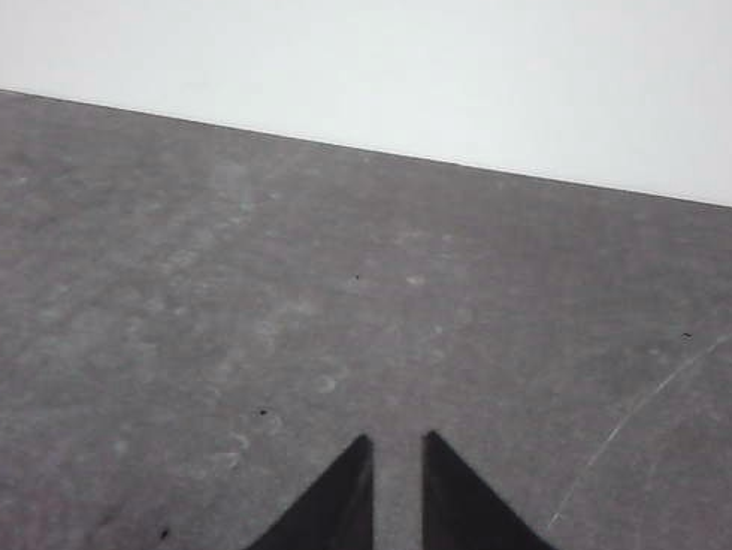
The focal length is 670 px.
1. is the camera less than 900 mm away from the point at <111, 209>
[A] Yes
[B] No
A
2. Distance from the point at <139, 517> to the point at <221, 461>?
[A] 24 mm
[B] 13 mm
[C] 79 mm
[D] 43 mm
D
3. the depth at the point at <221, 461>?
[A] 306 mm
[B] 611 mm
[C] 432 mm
A
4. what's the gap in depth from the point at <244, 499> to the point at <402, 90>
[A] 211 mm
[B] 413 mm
B
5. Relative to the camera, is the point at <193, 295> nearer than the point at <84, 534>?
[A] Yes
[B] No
B
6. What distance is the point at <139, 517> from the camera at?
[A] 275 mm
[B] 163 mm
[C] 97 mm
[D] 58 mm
A
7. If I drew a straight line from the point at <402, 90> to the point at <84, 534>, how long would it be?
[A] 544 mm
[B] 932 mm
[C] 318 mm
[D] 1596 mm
A
